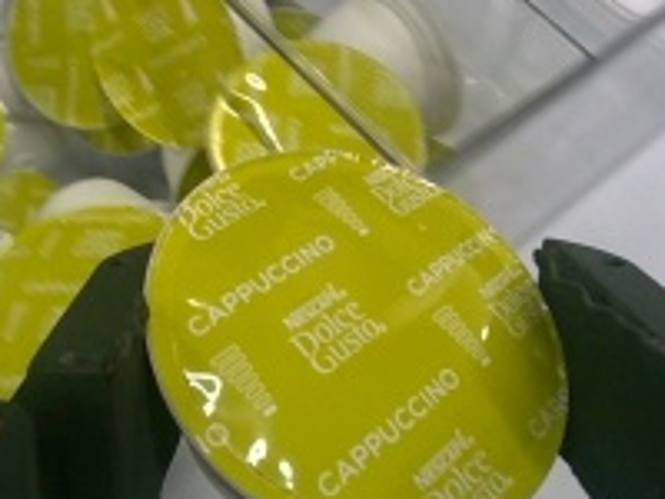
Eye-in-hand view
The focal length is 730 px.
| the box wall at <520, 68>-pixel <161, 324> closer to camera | pixel <161, 324> |
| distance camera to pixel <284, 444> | 76 millimeters |
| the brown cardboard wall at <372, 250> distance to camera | not in view |
